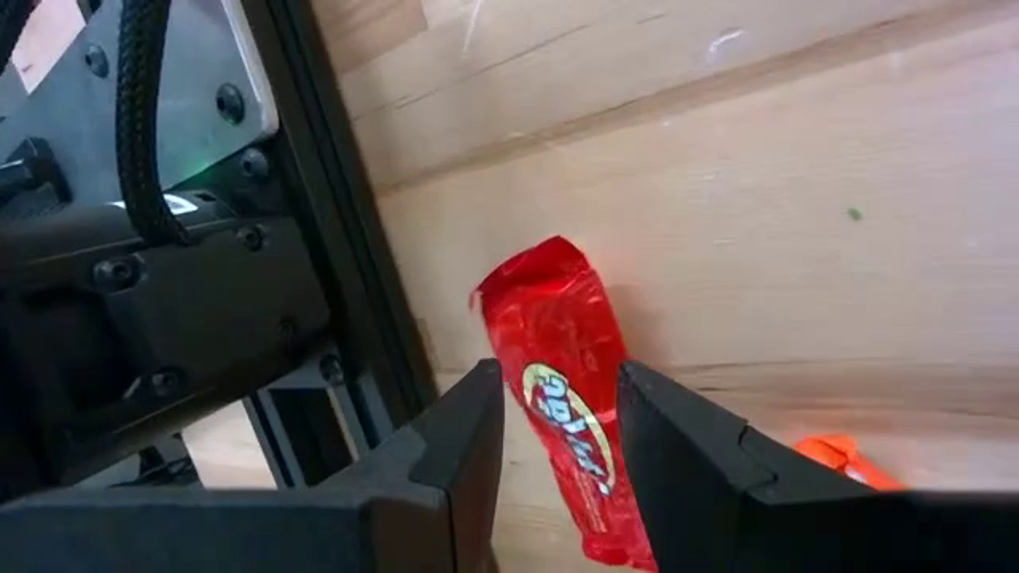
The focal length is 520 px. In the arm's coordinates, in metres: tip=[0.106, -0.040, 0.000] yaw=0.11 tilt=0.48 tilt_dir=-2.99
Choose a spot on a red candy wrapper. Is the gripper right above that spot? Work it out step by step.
Red candy wrapper: pixel (550, 320)
Where the gripper would land: (573, 367)
Gap right in the image ≈ -0.007 m
Gap up in the image ≈ 0.010 m
Image right, in the arm's axes = (cos(yaw), sin(yaw)) = (cos(0.11), sin(0.11)) = (0.994, 0.110)
Image up, in the arm's axes = (-sin(yaw), cos(yaw)) = (-0.110, 0.994)
Move = gap right × image right + gap up × image up = -0.007 × (0.994, 0.110) + 0.010 × (-0.110, 0.994) = (-0.008, 0.009) m
New position = tip + move = (0.106, -0.040) + (-0.008, 0.009) = (0.098, -0.031) m
Length of the move = √((-0.008)² + 0.009²) = 0.012 m
Lined up (within 0.02 m)? 0.012 < 0.02, so yes
